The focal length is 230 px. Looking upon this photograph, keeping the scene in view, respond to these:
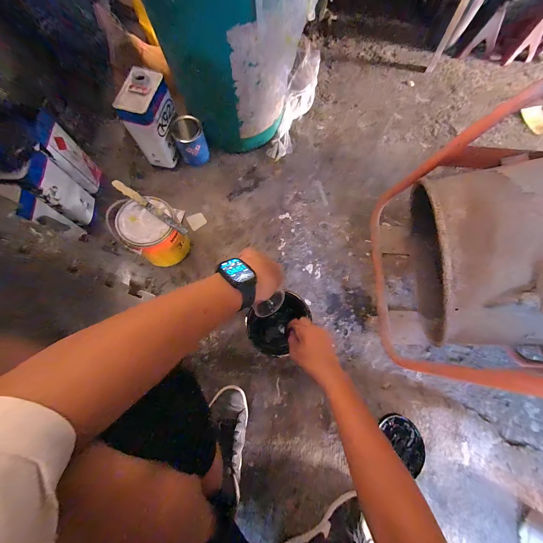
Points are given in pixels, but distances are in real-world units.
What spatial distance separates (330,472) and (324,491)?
4.1 cm

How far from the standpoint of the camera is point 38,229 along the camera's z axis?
442 mm

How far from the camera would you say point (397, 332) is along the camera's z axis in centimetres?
77.5

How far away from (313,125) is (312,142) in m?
0.079

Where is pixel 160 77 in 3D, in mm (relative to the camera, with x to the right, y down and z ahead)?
(-333, -579, 688)

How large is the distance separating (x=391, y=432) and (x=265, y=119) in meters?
1.059

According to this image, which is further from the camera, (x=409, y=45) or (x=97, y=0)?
(x=409, y=45)

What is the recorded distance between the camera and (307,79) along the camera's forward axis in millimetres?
1009

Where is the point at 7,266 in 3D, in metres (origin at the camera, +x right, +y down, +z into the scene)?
(-0.410, -0.008, 0.356)

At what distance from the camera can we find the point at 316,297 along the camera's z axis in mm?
791

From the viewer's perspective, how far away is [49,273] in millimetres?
429

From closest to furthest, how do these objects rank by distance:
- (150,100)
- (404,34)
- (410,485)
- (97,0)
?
(410,485)
(150,100)
(97,0)
(404,34)

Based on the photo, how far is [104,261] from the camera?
565 mm

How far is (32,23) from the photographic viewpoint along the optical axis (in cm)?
69.9

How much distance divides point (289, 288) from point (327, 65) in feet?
3.449

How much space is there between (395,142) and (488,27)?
0.693 metres

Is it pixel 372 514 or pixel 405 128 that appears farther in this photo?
pixel 405 128

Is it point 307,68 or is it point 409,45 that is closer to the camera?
point 307,68

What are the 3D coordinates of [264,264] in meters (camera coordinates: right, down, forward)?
(-0.013, -0.013, 0.413)

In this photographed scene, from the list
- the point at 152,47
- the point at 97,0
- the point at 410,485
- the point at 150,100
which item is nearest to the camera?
the point at 410,485

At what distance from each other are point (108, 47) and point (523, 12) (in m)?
1.795

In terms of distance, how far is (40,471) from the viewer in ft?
0.467

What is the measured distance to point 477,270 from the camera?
1.380 ft
